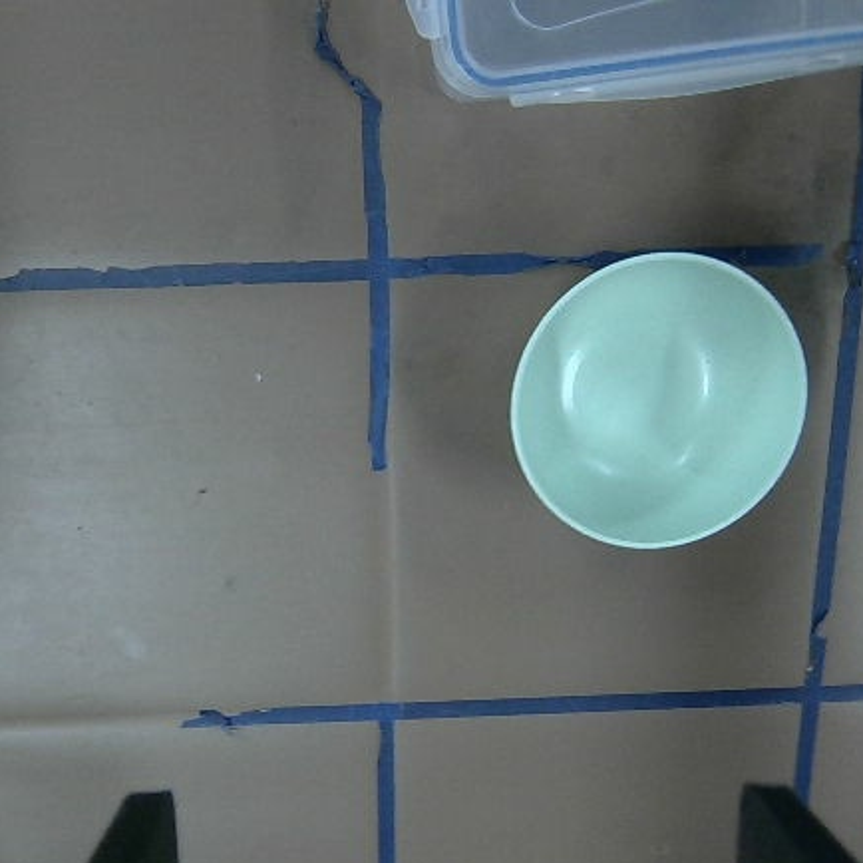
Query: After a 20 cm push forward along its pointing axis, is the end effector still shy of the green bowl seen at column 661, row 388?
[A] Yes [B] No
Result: A
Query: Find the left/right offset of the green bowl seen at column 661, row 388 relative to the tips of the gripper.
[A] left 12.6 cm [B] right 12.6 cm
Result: B
